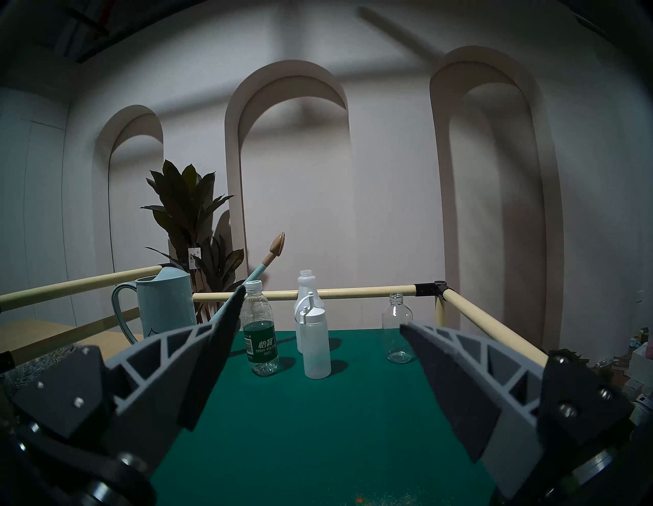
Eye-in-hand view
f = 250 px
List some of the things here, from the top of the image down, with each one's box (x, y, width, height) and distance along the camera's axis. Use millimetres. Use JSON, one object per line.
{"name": "green potted plant", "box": [141, 160, 103, 163], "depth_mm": 1352}
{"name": "light blue pitcher", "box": [111, 267, 86, 77], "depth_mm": 462}
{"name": "white plastic bottle", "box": [294, 270, 30, 83], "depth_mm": 547}
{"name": "clear glass bottle", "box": [240, 280, 39, 97], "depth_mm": 468}
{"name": "white plastic bottle", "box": [298, 292, 33, 88], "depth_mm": 442}
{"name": "clear glass bottle", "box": [382, 293, 33, 71], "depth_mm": 488}

